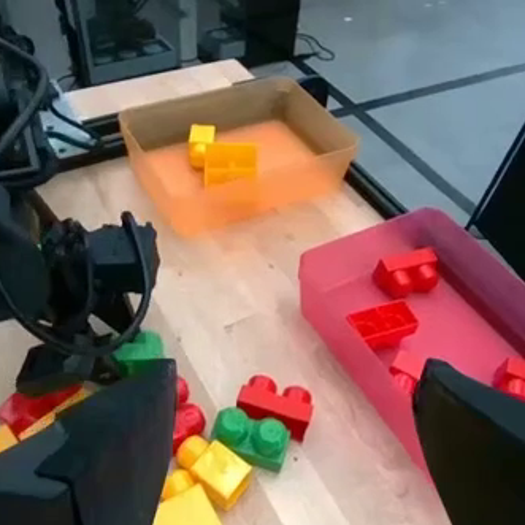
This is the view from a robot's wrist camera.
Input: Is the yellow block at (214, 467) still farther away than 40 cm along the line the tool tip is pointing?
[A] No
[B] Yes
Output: A
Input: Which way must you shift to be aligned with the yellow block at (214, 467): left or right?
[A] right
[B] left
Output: B
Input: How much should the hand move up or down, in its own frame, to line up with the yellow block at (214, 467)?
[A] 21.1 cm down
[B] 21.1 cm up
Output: A
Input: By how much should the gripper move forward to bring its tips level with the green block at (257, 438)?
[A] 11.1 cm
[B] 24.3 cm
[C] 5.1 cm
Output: B
